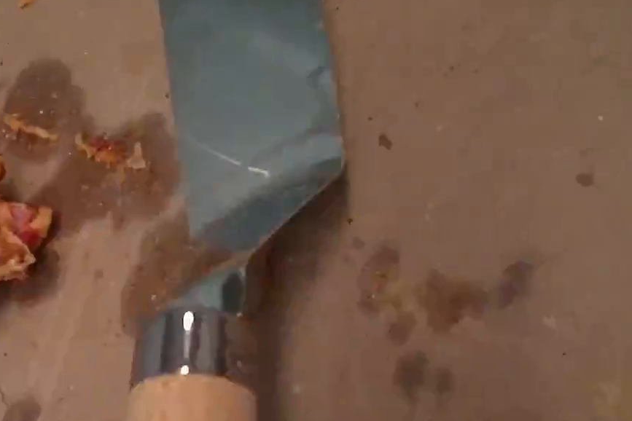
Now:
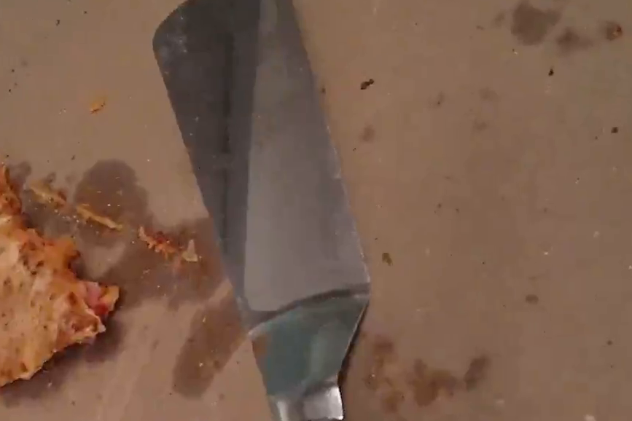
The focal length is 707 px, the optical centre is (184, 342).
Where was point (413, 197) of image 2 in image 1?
[417, 59]
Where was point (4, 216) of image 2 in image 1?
out of view
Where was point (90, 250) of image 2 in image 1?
[21, 167]
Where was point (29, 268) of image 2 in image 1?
out of view
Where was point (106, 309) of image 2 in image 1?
[37, 236]
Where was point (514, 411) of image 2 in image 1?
[569, 333]
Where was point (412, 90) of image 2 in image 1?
out of view
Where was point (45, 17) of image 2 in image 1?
out of view
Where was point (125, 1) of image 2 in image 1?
out of view
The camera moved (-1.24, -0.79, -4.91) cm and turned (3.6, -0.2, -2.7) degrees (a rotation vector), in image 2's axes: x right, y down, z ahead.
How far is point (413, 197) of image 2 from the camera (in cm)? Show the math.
Same point in image 1: (417, 59)
Lens distortion: too large to triangulate
Estimated depth ≈ 20.5 cm
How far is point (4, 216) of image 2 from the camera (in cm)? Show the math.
Same point in image 1: out of view, so can't triangulate
Estimated depth ≈ 30.1 cm
